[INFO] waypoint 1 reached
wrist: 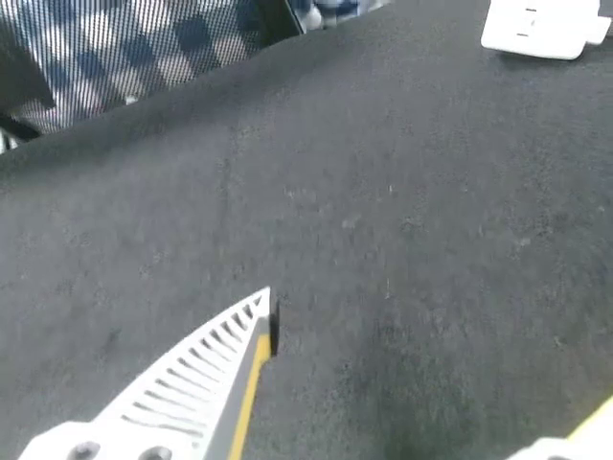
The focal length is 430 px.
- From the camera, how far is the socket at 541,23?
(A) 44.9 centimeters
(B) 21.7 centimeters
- B
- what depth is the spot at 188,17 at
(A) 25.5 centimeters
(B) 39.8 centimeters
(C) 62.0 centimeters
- B
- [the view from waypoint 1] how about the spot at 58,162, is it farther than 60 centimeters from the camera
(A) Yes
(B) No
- B
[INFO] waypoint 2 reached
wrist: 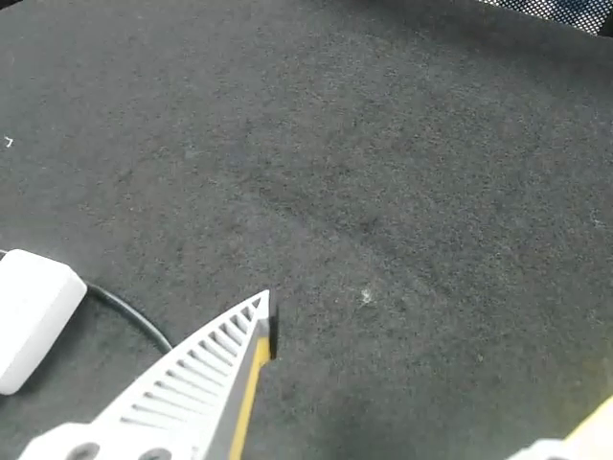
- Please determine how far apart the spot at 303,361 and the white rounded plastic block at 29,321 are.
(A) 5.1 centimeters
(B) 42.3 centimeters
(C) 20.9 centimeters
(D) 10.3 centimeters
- D
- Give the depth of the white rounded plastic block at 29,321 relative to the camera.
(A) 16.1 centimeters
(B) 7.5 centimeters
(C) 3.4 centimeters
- A
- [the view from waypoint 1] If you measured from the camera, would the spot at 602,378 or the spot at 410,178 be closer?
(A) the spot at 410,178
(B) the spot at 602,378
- B
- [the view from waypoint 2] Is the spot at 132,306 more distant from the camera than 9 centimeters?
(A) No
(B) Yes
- B
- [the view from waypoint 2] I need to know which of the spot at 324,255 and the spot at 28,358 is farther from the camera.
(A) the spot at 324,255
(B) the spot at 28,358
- A
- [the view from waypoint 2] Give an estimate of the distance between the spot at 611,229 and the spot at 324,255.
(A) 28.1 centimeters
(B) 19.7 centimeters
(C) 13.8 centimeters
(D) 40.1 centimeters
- C
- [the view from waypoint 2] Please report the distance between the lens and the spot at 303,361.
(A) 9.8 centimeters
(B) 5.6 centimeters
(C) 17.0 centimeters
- C
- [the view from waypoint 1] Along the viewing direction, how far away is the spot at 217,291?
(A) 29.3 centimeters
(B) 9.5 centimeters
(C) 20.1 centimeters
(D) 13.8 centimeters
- C
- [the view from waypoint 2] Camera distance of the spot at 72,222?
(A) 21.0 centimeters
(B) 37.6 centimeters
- A
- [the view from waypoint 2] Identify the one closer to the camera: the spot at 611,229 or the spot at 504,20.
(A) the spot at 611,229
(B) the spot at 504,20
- A
